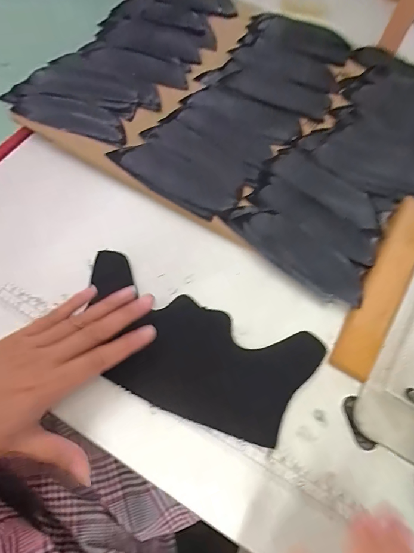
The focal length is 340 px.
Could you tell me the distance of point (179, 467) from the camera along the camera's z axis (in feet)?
0.870

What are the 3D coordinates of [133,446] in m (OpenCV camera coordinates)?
(-0.057, 0.133, 0.269)

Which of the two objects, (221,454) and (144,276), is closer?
(221,454)

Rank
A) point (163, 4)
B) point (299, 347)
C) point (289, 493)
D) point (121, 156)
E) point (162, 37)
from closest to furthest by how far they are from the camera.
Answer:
point (289, 493)
point (299, 347)
point (121, 156)
point (163, 4)
point (162, 37)

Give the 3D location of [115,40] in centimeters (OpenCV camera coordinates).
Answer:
(-12.0, -30.8, 45.0)

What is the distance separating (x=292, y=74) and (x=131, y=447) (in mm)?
450

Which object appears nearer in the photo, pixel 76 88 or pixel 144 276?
pixel 144 276

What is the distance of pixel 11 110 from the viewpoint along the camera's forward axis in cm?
39.2

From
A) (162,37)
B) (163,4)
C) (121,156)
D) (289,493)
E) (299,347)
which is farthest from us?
(162,37)

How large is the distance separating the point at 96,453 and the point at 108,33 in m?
0.514

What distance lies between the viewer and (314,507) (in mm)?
257

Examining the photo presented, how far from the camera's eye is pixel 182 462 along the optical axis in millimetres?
267

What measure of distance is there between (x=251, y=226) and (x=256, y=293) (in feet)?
0.228

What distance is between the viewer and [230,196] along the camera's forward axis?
1.173 feet

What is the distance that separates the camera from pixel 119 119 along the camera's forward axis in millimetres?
392

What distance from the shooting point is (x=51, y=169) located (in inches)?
14.58

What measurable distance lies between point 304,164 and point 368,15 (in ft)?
1.052

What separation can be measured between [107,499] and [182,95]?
1.432 feet

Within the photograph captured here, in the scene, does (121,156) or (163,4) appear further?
(163,4)

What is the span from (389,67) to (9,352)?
53.6 centimetres

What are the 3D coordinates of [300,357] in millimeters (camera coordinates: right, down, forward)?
(83, 71, 303)

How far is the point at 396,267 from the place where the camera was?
1.070ft

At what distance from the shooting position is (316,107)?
419 millimetres
